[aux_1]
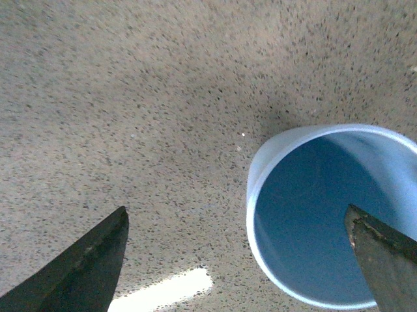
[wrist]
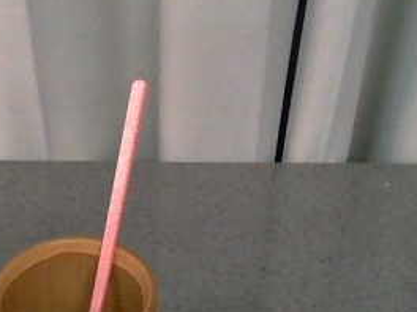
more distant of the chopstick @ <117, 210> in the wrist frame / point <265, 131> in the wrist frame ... point <265, 131> in the wrist frame
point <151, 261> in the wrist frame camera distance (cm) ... 51.9
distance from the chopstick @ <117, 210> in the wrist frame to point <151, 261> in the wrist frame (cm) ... 20.7
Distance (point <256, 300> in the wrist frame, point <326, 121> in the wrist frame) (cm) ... 22.5
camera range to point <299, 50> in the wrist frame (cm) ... 63.0
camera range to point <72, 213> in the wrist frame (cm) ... 56.4
